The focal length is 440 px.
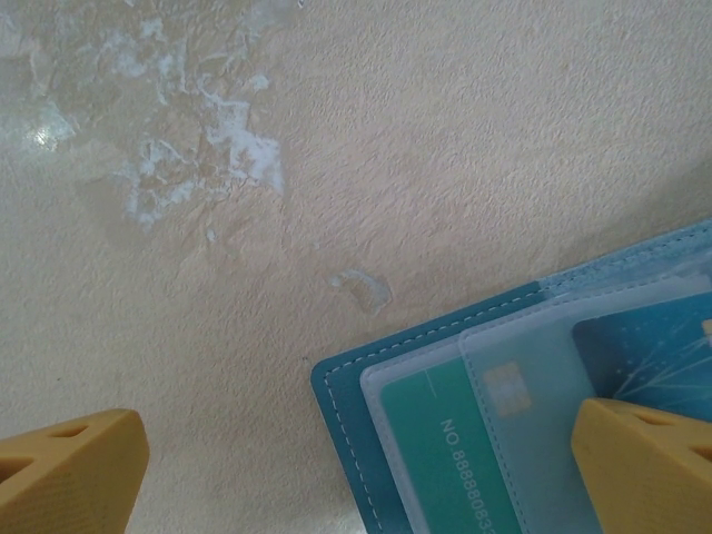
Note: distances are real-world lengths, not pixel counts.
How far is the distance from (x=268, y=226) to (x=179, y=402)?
0.165ft

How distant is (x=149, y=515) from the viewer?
0.363ft

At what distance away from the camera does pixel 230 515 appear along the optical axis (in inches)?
4.28

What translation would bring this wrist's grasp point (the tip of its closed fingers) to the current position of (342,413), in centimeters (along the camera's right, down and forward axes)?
(-0.3, 0.1, 0.9)

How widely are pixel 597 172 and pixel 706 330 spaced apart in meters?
0.040

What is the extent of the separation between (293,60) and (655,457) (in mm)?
111

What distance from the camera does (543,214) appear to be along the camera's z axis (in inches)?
4.01

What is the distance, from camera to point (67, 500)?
0.071 m

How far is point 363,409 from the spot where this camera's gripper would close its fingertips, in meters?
0.009

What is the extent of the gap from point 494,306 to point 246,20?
0.306 ft

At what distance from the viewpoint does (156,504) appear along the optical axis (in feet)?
0.363

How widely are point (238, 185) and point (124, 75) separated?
0.139 feet

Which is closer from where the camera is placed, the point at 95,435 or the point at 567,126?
the point at 95,435

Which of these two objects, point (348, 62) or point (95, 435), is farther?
point (348, 62)

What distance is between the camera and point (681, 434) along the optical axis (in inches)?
2.87

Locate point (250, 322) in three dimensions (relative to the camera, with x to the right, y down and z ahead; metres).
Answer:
(-0.025, 0.014, 0.108)

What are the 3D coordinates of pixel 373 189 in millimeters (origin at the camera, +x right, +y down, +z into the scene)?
(5, -18, 106)

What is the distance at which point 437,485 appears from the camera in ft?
0.319

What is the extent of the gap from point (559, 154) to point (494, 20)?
1.40 inches

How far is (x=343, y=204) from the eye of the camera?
0.106 m

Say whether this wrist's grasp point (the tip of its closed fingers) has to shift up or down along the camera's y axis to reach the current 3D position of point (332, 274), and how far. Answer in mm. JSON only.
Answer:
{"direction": "up", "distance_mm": 32}

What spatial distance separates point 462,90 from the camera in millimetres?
104

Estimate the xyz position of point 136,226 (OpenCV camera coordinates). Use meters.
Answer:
(-0.055, -0.010, 0.111)

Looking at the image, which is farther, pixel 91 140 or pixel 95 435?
pixel 91 140

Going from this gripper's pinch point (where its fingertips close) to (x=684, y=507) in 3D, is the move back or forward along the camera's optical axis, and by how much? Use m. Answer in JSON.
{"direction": "back", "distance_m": 0.029}
